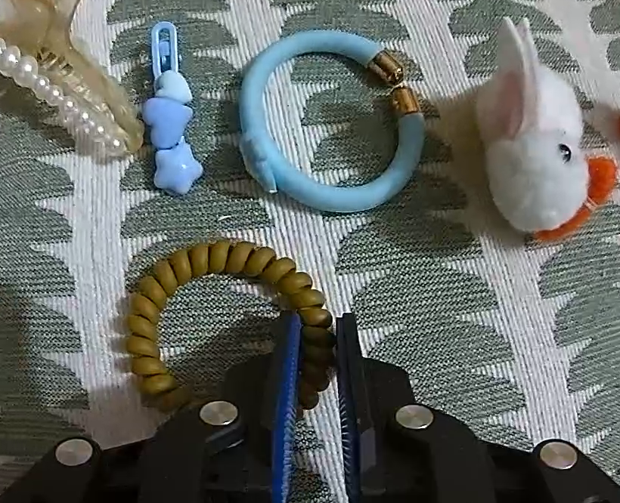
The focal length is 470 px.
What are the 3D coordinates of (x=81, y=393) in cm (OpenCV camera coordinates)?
(-6.6, 4.3, 12.1)

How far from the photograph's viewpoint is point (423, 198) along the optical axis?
0.467 feet

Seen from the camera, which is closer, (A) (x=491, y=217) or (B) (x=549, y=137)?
(B) (x=549, y=137)

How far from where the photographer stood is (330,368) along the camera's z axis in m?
0.125

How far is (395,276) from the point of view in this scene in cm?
13.7

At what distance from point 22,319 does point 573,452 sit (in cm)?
14.6

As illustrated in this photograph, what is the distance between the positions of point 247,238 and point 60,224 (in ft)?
0.199

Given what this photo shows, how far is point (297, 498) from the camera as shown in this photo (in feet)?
0.386

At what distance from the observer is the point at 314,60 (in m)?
0.150

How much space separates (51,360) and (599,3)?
24.4cm

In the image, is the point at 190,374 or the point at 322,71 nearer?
the point at 190,374

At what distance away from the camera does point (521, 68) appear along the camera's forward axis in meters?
0.102

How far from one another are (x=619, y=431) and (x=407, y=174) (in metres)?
0.116

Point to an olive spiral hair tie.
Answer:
(187, 276)

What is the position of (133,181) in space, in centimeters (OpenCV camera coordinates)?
(-5.6, -2.1, 13.9)

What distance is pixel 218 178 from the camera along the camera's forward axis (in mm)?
141

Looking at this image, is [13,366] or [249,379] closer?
[249,379]

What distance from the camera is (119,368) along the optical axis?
0.407 ft
